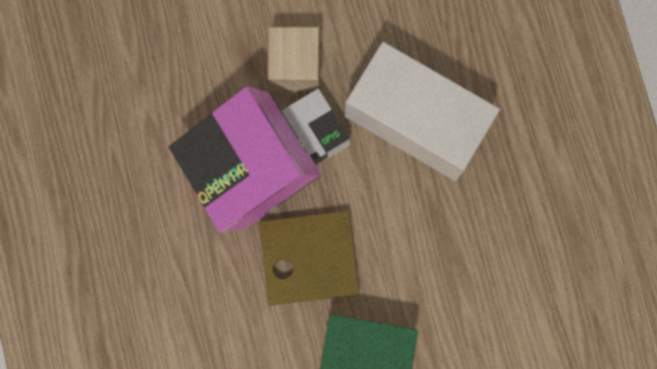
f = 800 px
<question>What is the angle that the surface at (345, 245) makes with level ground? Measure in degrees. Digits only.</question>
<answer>0</answer>
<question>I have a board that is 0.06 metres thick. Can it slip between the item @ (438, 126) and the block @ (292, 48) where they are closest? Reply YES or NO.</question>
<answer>NO</answer>
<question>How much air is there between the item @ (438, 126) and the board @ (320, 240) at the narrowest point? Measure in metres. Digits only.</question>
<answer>0.06</answer>
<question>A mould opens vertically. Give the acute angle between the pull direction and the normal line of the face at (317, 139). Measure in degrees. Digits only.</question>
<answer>0</answer>
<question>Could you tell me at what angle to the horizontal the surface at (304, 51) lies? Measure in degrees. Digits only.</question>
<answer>0</answer>
